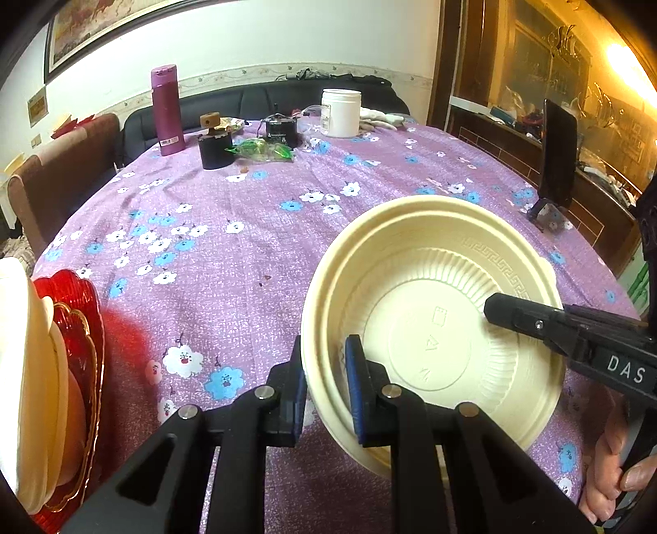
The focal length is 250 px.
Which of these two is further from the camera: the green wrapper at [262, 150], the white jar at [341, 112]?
The white jar
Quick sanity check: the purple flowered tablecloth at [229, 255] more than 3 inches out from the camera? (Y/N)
Y
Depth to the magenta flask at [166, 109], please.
14.7 inches
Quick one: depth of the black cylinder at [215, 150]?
13.3 inches
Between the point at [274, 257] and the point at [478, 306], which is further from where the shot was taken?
The point at [274, 257]
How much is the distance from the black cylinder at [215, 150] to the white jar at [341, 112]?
10.6 inches
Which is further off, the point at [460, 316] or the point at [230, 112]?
The point at [230, 112]
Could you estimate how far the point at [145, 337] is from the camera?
5.6 inches
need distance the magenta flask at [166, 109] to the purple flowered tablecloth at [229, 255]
18.5 inches
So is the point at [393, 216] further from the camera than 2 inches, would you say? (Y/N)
Y
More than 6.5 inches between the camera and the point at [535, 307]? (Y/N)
N
